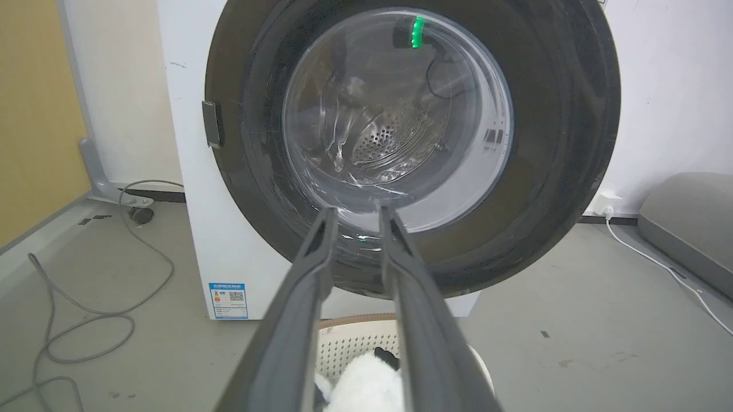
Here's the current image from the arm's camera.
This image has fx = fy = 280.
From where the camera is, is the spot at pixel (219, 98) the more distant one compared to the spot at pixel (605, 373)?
no
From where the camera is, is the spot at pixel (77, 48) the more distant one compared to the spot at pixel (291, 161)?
yes
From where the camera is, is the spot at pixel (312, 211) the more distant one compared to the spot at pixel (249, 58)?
yes
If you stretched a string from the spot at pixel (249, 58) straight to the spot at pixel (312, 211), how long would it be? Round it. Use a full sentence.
In the real scene, the spot at pixel (249, 58) and the spot at pixel (312, 211) are separated by 10 inches, point to point.
